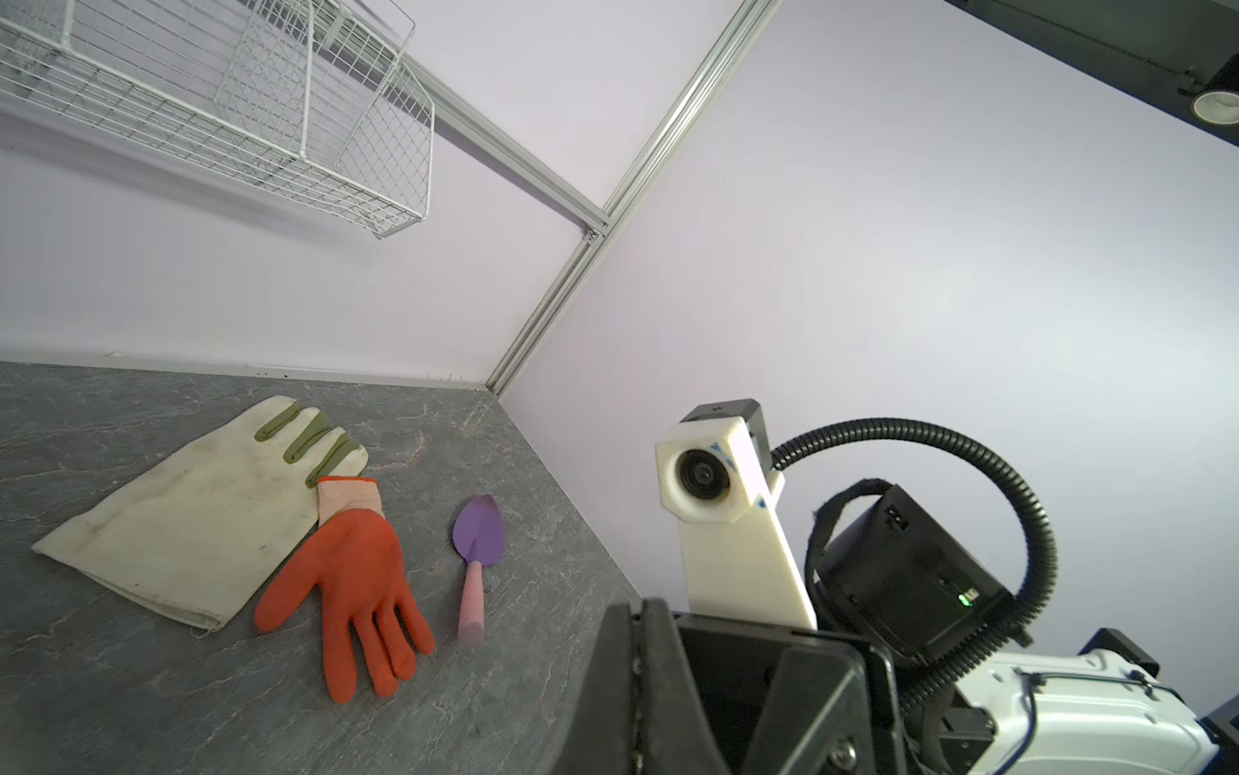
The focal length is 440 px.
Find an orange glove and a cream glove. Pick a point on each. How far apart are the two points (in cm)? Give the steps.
Orange glove: pixel (362, 570), depth ≈ 42.2 cm
Cream glove: pixel (194, 511), depth ≈ 37.8 cm
Offset in the image plane ≈ 13.6 cm
Depth offset = 42.2 - 37.8 = 4.4 cm
Distance = sqrt(offset in the image plane^2 + depth offset^2) = sqrt(13.6^2 + 4.4^2) = 14.3 cm
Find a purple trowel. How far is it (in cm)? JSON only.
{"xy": [478, 537], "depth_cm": 56.8}
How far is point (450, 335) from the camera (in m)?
0.774
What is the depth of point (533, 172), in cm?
63.6
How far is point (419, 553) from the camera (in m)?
0.504
